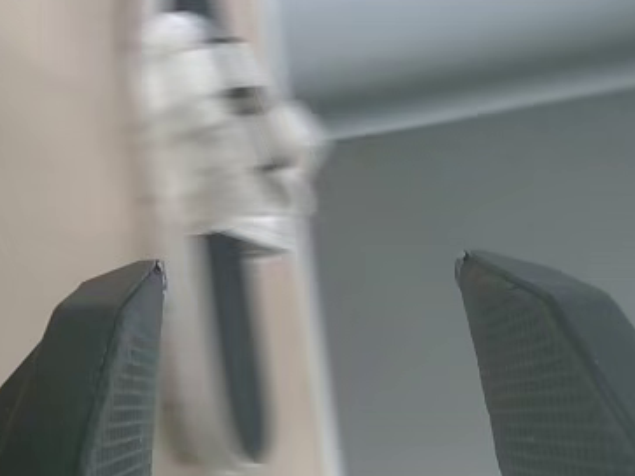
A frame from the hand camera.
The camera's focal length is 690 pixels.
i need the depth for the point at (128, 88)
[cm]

30.5 centimeters

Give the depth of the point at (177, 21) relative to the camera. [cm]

33.3 centimeters

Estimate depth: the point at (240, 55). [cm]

34.2 centimeters

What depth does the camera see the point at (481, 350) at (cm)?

9.9 centimeters

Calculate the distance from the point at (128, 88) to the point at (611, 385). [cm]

27.6 centimeters

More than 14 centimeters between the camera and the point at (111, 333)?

Nope

